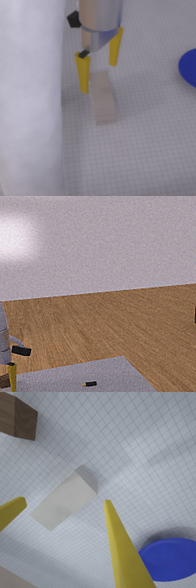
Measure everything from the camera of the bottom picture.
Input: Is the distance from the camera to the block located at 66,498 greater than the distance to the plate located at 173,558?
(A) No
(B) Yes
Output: (A) No
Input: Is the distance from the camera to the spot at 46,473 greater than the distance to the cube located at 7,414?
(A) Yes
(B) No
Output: (A) Yes
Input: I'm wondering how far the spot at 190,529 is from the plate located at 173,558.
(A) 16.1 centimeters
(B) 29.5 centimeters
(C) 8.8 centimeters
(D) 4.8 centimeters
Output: (C) 8.8 centimeters
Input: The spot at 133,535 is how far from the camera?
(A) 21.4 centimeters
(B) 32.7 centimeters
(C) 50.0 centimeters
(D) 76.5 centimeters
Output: (A) 21.4 centimeters
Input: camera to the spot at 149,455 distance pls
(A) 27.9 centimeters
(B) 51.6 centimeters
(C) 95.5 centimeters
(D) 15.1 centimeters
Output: (D) 15.1 centimeters
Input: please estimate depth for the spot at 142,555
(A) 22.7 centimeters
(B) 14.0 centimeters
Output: (A) 22.7 centimeters
